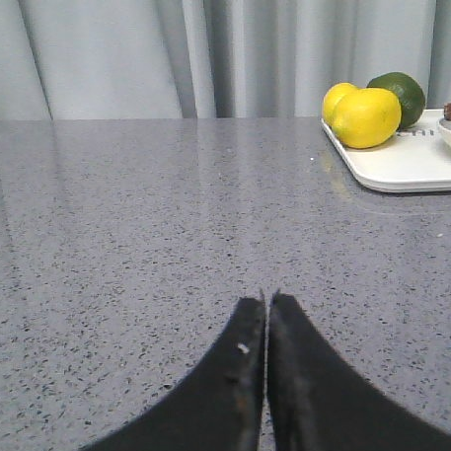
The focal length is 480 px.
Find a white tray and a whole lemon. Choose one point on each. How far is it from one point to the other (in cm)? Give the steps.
White tray: at (414, 162), depth: about 48.4 cm
Whole lemon: at (366, 115), depth: about 50.2 cm
Offset across the image: about 6.7 cm
Depth offset = 50.2 - 48.4 = 1.8 cm
Total distance = sqrt(offset across the image^2 + depth offset^2) = sqrt(6.7^2 + 1.8^2) = 6.9 cm
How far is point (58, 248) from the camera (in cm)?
33.9
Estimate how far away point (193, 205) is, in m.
0.402
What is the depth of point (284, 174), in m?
0.467
